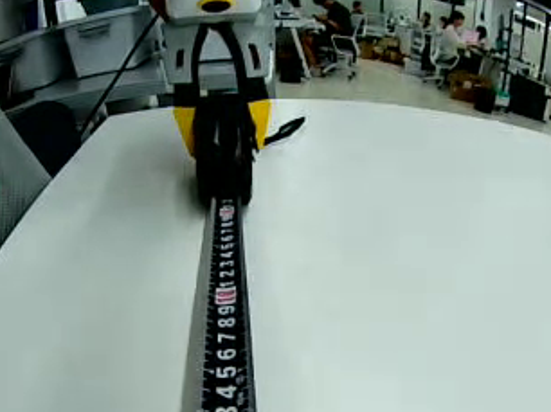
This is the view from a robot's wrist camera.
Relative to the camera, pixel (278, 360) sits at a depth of 7.3 inches.
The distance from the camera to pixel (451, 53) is 178.5 inches.
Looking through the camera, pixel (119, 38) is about 46.0 inches away.
